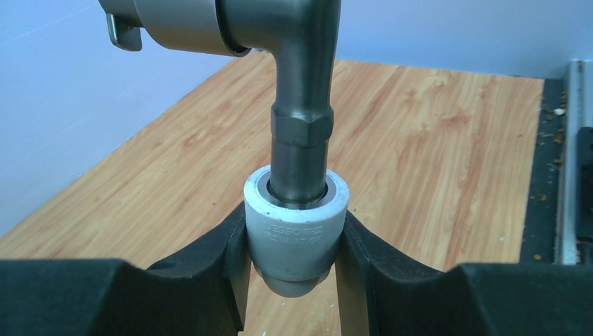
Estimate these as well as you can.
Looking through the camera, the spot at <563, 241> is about 333 mm away.
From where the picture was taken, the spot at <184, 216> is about 458 mm away.
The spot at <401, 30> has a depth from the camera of 678 mm.
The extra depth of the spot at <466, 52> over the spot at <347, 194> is 534 mm.
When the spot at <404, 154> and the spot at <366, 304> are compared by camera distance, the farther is the spot at <404, 154>.
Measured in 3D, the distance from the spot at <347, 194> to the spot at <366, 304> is 36 mm.
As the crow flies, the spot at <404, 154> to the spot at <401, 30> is 366 mm.
